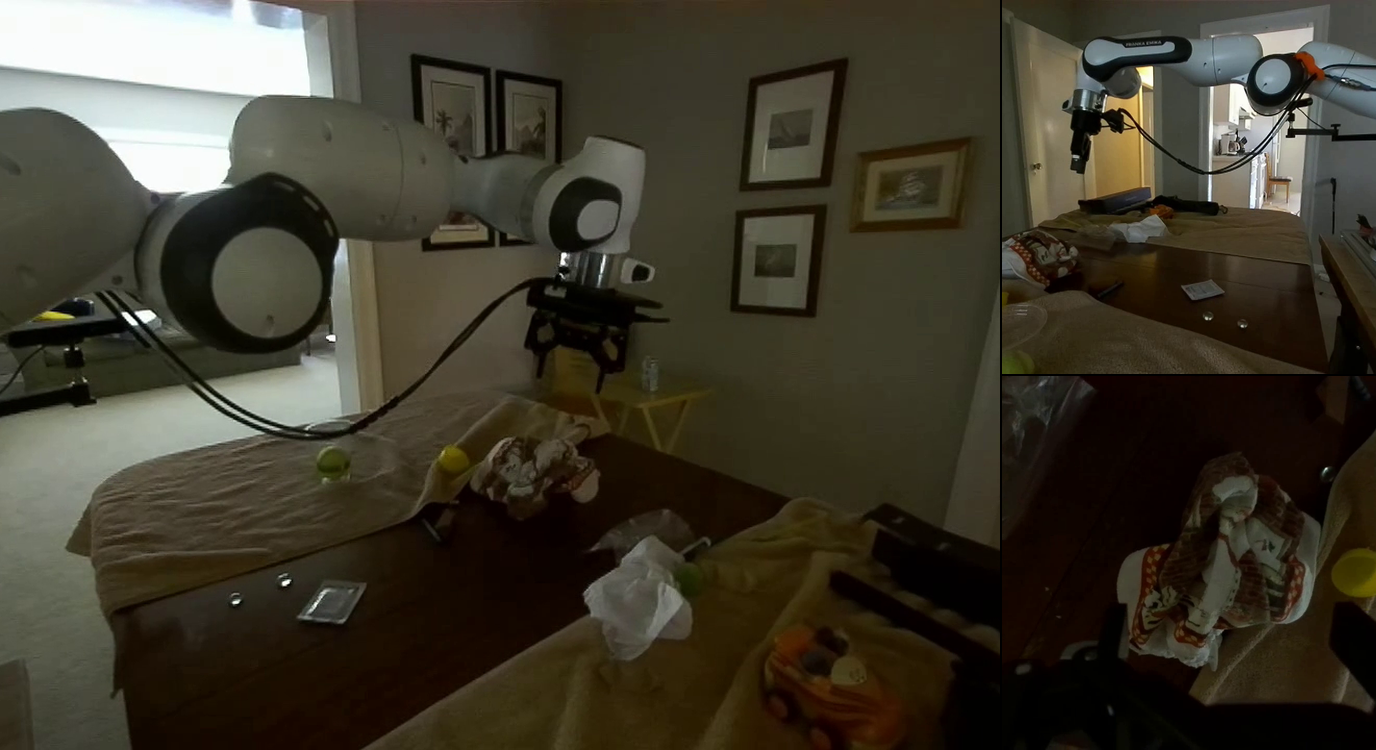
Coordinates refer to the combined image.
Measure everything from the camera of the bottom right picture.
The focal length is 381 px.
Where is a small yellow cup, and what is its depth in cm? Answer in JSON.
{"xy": [1360, 574], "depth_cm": 45.3}
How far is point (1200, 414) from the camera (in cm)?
35.8
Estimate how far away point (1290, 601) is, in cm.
38.1
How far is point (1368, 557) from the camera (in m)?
0.441
